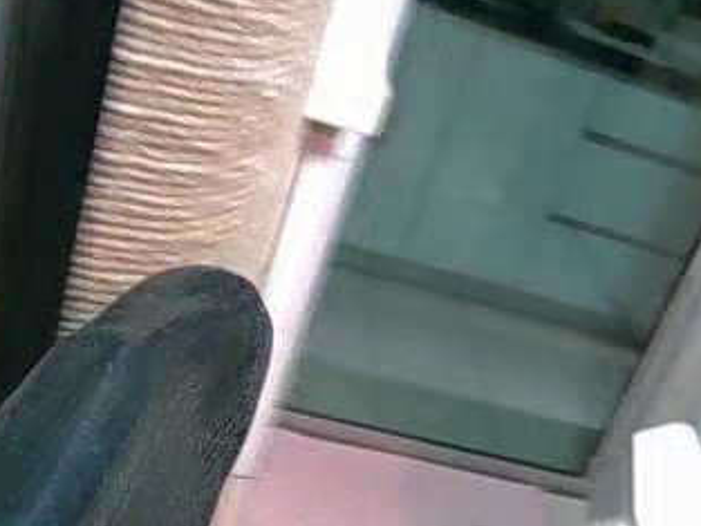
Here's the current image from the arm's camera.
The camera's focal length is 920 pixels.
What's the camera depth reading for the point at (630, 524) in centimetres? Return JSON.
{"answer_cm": 19.2}
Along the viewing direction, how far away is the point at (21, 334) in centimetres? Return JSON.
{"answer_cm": 10.3}
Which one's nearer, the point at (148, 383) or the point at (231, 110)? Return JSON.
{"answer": "point at (148, 383)"}
